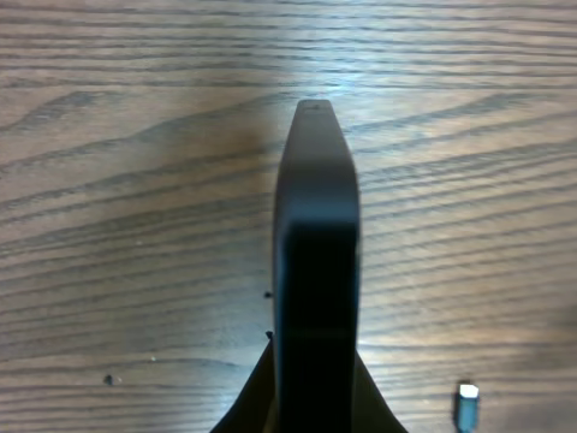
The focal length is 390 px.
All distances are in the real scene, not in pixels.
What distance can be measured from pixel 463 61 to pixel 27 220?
0.201m

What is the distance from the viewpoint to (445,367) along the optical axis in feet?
0.669

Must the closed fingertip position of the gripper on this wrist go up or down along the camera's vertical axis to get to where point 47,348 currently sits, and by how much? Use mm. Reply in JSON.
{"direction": "down", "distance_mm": 28}

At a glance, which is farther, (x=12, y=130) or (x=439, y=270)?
(x=439, y=270)

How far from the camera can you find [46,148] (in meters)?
0.167

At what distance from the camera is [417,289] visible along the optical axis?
7.54 inches

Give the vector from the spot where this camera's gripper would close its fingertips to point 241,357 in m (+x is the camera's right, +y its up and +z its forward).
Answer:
(-0.029, -0.036, 0.101)

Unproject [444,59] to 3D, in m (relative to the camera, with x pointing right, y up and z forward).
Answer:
(0.068, 0.068, 0.165)

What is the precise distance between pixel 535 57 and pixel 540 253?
95 millimetres

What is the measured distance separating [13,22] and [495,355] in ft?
0.879

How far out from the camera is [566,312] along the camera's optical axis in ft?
0.655

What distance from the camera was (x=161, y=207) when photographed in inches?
6.90

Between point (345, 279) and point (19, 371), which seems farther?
point (19, 371)

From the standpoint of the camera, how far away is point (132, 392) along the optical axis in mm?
197

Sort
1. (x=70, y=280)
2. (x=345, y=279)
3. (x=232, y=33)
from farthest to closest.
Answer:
(x=70, y=280) > (x=232, y=33) > (x=345, y=279)

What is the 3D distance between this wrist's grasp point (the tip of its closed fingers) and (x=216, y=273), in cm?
9.8

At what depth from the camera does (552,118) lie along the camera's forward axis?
0.569 ft

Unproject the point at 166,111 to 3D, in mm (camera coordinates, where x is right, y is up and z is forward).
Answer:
(-50, 44, 165)

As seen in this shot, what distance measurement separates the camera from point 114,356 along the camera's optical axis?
7.55 inches

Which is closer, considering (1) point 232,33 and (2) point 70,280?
(1) point 232,33

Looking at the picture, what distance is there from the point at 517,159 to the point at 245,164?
127 millimetres

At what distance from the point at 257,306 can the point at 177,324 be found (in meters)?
0.039

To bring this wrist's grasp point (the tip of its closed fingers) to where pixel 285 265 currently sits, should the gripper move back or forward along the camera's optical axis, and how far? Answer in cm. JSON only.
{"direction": "back", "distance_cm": 4.0}

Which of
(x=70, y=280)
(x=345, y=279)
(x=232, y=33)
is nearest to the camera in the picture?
(x=345, y=279)

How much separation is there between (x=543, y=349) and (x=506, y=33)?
0.166 meters

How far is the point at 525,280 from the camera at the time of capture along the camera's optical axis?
0.635 feet

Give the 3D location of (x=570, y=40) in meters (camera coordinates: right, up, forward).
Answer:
(0.127, 0.079, 0.165)
